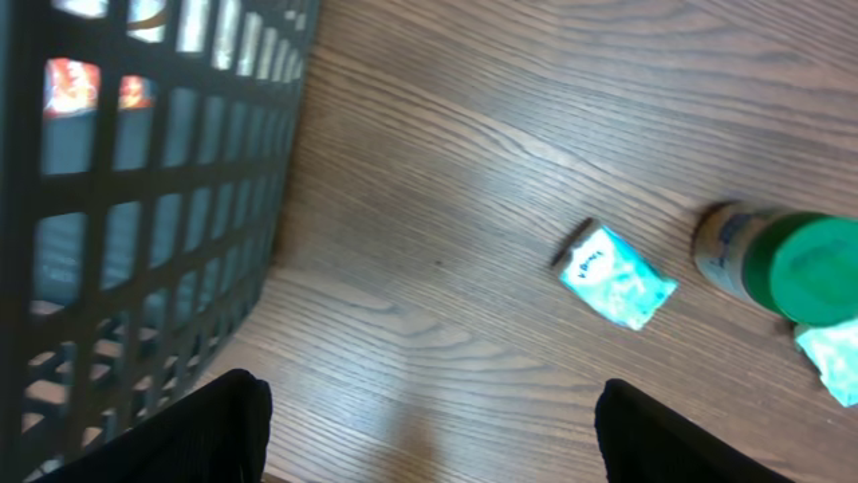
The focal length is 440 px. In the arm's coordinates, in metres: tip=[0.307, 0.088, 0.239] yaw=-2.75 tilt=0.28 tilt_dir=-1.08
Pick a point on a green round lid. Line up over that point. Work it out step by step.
Green round lid: pixel (799, 274)
Where the gripper would land: (438, 229)
Offset right in the image: about 0.211 m
Offset up in the image: about -0.010 m
Image right, in the arm's axes = (cos(yaw), sin(yaw)) = (cos(-2.75), sin(-2.75)) = (-0.924, -0.382)
Image up, in the arm's axes = (-sin(yaw), cos(yaw)) = (0.382, -0.924)
Move = offset right * image right + offset up * image up = 0.211 * (-0.924, -0.382) + (-0.010) * (0.382, -0.924) = (-0.199, -0.071) m
Target = tip + move = (0.307, 0.088) + (-0.199, -0.071) = (0.108, 0.017) m
Length of the move = sqrt((-0.199)^2 + (-0.071)^2) = 0.211 m
Lined up already (within 0.02 m)? 0.211 >= 0.02, so no
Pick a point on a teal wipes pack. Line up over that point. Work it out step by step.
Teal wipes pack: pixel (603, 269)
Where the gripper would land: (438, 229)
Offset right in the image: about 0.119 m
Offset up in the image: about -0.023 m
Image right, in the arm's axes = (cos(yaw), sin(yaw)) = (cos(-2.75), sin(-2.75)) = (-0.924, -0.382)
Image up, in the arm's axes = (-sin(yaw), cos(yaw)) = (0.382, -0.924)
Move = offset right * image right + offset up * image up = 0.119 * (-0.924, -0.382) + (-0.023) * (0.382, -0.924) = (-0.119, -0.024) m
Target = tip + move = (0.307, 0.088) + (-0.119, -0.024) = (0.188, 0.064) m
Length of the move = sqrt((-0.119)^2 + (-0.024)^2) = 0.121 m
Lined up already (within 0.02 m)? 0.121 >= 0.02, so no
